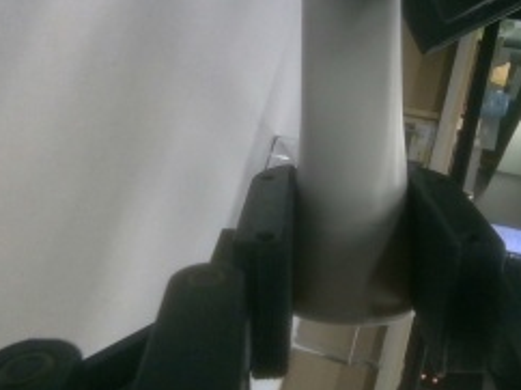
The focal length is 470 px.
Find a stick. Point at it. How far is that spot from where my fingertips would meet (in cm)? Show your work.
Where the fingertips would meet: pixel (344, 199), depth ≈ 11.2 cm
Stick: pixel (351, 76), depth ≈ 7.9 cm
Forward = object depth - fingertip depth = 7.9 - 11.2 = -3.3 cm
Right of the fingertips ≈ -0.1 cm
Down from the fingertips ≈ -2.3 cm
Distance = √(forward² + right² + down²) = √((-3.3)² + (-0.1)² + (-2.3)²) = 4.0 cm
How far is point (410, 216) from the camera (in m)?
0.081
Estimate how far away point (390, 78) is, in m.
0.080
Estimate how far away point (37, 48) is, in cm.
13.3
